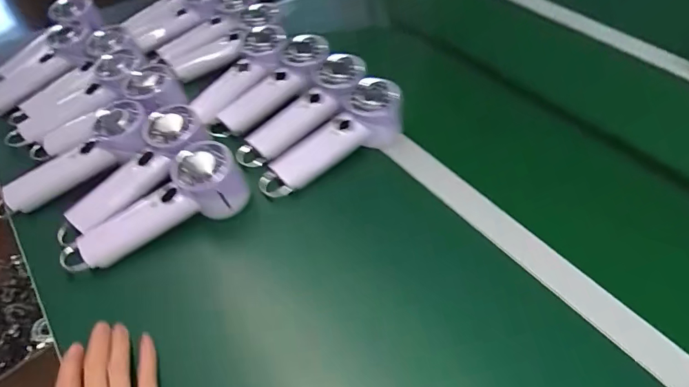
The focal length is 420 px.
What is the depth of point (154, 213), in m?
0.412
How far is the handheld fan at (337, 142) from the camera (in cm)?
51.2
